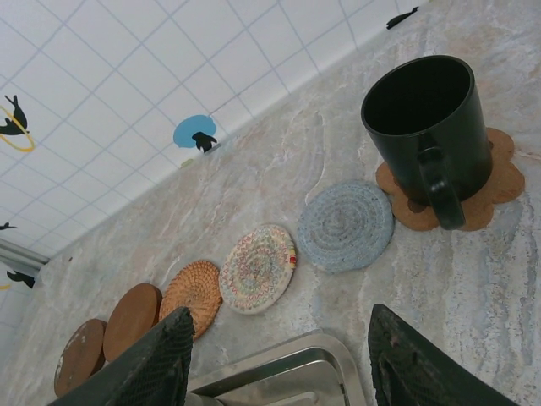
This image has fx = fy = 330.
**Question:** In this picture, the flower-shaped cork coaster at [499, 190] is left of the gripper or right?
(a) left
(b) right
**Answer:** b

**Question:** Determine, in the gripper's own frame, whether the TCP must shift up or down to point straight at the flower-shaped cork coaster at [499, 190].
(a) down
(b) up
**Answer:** a

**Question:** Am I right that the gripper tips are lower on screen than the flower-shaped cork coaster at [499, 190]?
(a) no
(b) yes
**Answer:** b

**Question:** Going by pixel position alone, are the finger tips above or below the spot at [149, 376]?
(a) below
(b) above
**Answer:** b

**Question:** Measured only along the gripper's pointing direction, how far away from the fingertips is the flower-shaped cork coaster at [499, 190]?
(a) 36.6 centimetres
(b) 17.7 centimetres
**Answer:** b

